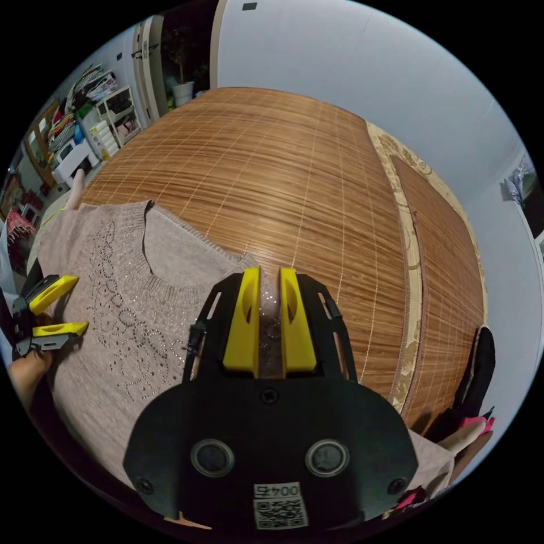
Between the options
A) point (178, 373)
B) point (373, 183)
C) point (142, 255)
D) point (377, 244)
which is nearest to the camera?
point (178, 373)

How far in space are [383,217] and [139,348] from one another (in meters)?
0.47

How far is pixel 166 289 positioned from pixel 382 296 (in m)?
0.31

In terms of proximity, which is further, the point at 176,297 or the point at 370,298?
the point at 370,298

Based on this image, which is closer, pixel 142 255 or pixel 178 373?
pixel 178 373

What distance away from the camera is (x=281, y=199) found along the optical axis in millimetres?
240

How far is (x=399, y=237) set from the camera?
0.26 metres

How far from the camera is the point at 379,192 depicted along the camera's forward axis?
0.957ft

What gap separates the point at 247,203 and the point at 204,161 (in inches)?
5.95

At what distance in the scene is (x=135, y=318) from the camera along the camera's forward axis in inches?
6.16

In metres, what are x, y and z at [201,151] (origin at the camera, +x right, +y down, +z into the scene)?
(-0.155, -0.276, 0.259)

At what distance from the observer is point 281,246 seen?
21.5 centimetres

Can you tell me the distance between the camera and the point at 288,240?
0.22 m

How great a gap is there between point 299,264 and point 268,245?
0.164 feet

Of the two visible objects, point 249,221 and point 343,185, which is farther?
point 343,185

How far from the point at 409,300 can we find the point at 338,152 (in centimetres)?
38.7

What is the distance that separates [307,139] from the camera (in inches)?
12.54

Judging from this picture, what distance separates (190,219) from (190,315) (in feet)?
0.46

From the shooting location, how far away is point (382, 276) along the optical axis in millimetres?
225

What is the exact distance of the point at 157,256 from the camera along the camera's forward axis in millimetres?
184

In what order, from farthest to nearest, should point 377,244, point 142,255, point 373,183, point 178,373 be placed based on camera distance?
point 373,183, point 377,244, point 142,255, point 178,373

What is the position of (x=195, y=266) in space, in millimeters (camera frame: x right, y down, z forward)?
(-100, -16, 190)

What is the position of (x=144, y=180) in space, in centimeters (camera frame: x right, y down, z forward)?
(-25.8, -19.7, 22.0)
